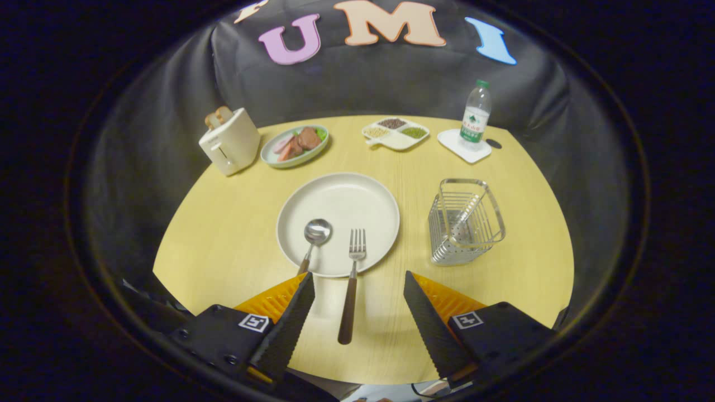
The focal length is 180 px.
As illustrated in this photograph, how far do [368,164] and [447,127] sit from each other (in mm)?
341

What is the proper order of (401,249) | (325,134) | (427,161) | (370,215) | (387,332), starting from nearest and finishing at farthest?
(387,332) → (401,249) → (370,215) → (427,161) → (325,134)

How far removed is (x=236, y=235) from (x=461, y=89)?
82.4 cm

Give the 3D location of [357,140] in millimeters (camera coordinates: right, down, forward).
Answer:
(-10, -222, 487)

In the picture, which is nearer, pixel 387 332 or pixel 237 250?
pixel 387 332

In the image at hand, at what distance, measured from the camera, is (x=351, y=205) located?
33.1 cm

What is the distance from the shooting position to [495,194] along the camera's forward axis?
31.3 cm

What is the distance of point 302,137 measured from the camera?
0.46 meters

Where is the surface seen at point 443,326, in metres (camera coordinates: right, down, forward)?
(0.041, 0.067, 0.065)

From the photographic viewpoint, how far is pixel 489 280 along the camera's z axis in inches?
8.40

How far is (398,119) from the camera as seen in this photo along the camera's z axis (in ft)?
1.71

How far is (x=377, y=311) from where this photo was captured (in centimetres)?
21.3

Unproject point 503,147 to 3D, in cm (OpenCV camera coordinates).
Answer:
(44.6, -21.9, 41.4)

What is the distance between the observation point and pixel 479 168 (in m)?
0.36

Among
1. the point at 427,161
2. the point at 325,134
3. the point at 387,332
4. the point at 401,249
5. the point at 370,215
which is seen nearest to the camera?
the point at 387,332

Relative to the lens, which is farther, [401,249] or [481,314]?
[401,249]

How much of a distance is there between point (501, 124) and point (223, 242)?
3.242 feet

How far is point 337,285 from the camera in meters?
0.24

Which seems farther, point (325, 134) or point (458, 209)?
point (325, 134)

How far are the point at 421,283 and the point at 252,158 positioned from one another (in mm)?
564

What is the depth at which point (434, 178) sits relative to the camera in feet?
1.18

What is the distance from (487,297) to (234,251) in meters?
0.46

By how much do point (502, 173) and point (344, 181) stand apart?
1.260ft
